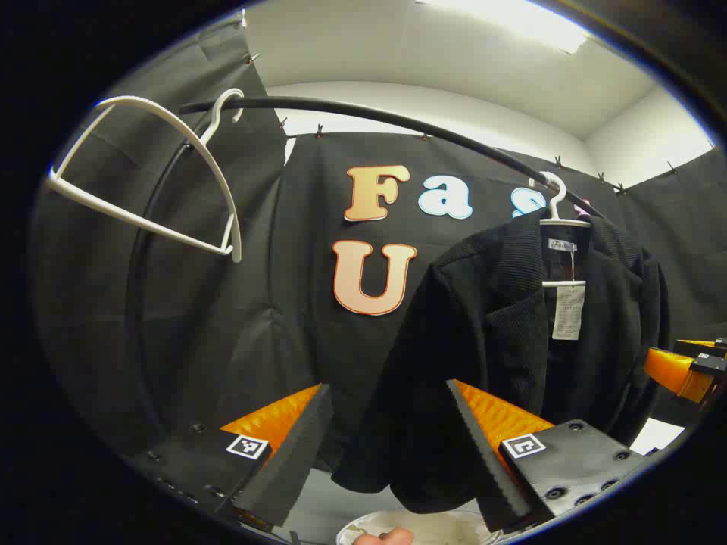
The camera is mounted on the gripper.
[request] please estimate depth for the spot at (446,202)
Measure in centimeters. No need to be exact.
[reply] Roughly 101 centimeters.
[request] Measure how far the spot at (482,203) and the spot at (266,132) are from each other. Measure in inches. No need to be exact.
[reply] Around 43 inches, point to point.
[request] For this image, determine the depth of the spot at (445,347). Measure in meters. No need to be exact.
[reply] 0.30 meters, roughly.
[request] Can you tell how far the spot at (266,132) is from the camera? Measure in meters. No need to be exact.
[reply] I'd estimate 0.92 meters.
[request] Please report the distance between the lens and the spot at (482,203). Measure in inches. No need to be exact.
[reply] About 38 inches.
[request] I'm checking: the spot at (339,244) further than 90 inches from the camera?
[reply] no
